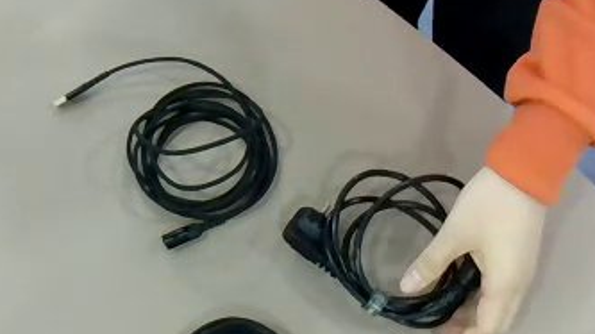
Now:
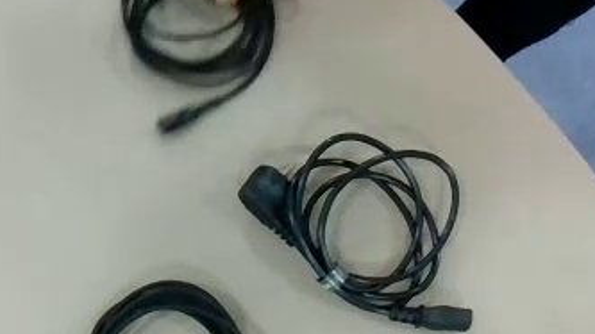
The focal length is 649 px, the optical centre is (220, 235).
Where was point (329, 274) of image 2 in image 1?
[371, 299]
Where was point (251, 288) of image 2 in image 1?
[302, 320]
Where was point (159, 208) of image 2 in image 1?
[212, 255]
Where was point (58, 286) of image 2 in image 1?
[123, 333]
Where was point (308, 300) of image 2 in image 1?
[355, 330]
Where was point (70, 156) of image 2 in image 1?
[126, 215]
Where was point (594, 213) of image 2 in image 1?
out of view
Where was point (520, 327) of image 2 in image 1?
[549, 332]
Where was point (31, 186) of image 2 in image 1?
[91, 245]
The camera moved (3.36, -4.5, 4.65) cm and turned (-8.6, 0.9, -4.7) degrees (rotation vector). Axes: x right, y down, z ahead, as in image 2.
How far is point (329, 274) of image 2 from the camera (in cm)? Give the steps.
Match in image 1: (371, 299)
Lens distortion: small
With the camera's turn undone = (371, 299) rotated by (8.6, -0.9, 4.7) degrees = (358, 213)
Shift in y = 213 - 274 = -61 px
Pixels from centre = 213 - 235 = -22 px
Depth = (focal length × move down - pixels from centre × move ahead) / shift = (649 × (-4.5) - (-22) × 4.65) / (-61) = (-2920.5 - (-102.3)) / (-61) = -2818.2 / (-61) = 46.2 cm
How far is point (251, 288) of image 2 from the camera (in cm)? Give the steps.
Match in image 1: (302, 320)
Lens distortion: small
With the camera's turn undone = (302, 320) rotated by (8.6, -0.9, 4.7) degrees = (288, 228)
Shift in y = 228 - 288 = -60 px
Pixels from centre = 228 - 235 = -7 px
Depth = (focal length × move down - pixels from centre × move ahead) / shift = (649 × (-4.5) - (-7) × 4.65) / (-60) = (-2920.5 - (-32.55)) / (-60) = -2887.95 / (-60) = 48.1 cm
